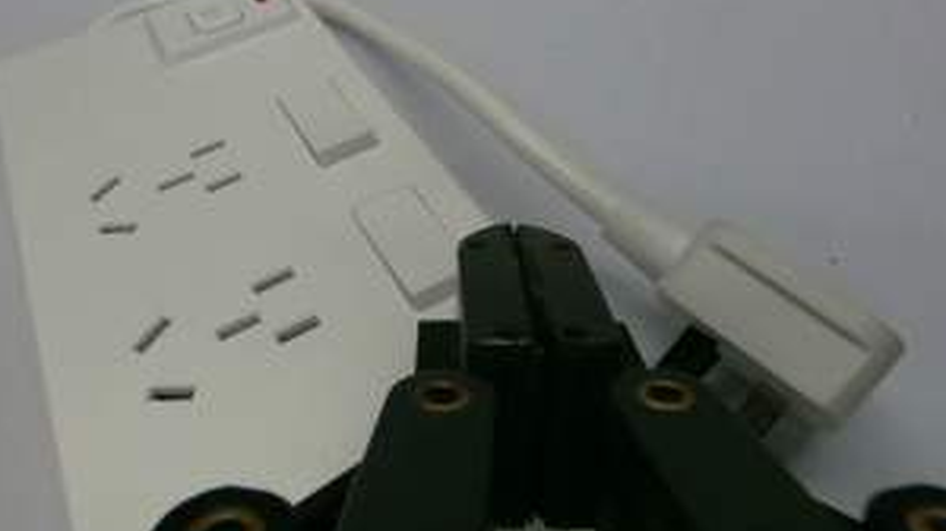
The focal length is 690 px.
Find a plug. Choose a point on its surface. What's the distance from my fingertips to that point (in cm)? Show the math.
Where the fingertips would meet: at (508, 279), depth ≈ 11.2 cm
Plug: at (808, 342), depth ≈ 10.3 cm
Forward = object depth - fingertip depth = 10.3 - 11.2 = -0.9 cm
Right of the fingertips ≈ 4.5 cm
Down from the fingertips ≈ 0.9 cm
Total distance = √(forward² + right² + down²) = √((-0.9)² + 4.5² + 0.9²) = 4.7 cm
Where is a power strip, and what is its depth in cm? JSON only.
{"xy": [245, 213], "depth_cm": 14.0}
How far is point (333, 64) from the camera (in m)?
0.17
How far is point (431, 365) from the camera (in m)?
0.09
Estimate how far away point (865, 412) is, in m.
0.13
